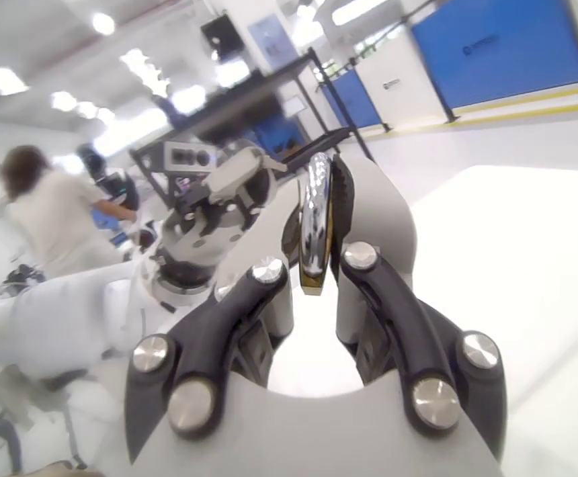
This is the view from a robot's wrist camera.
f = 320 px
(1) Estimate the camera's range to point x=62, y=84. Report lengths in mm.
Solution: 5084
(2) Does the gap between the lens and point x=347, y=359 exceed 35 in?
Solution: no
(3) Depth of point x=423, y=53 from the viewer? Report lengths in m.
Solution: 2.49
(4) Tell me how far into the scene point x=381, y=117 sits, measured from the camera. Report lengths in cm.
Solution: 360
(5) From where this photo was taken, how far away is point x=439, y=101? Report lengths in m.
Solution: 2.70
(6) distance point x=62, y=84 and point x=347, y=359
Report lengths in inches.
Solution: 256
